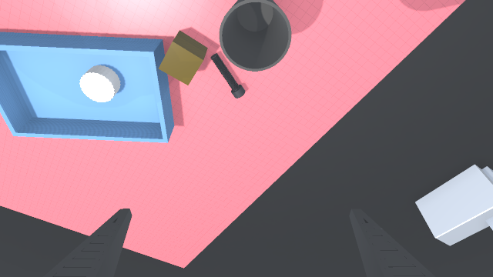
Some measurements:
State whether the bolt at column 228, row 77 appears left or right of the gripper. Left
What lateral offset separates the cup at column 255, row 35 from the gripper's fingertips? Right by 1.7 cm
how far ahead along the gripper direction is the bolt at column 228, row 77 ~30.1 cm
Current distance from fingertips to the cap at column 100, row 83? ~36.3 cm
Give me the fingertip distance to the tray at column 58, row 97. ~44.4 cm
Range to the cup at column 255, row 35? ~37.7 cm
Left or right: where is the cube at column 183, row 58 relative to the jaws? Left
